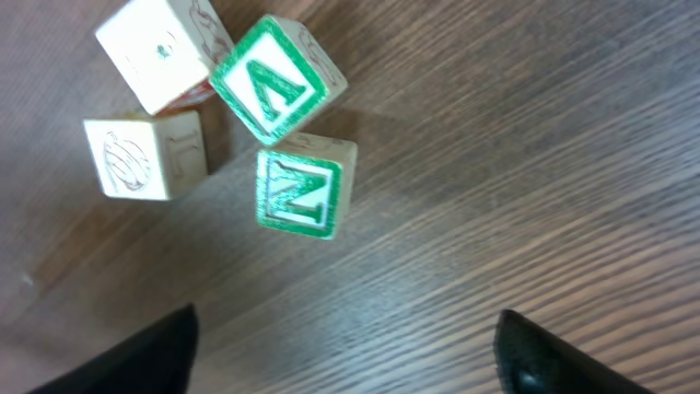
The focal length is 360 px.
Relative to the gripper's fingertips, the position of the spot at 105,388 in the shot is lower.
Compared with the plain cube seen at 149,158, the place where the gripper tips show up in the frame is lower.
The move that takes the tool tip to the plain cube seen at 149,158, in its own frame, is 7 centimetres to the left, 3 centimetres up and 5 centimetres forward.
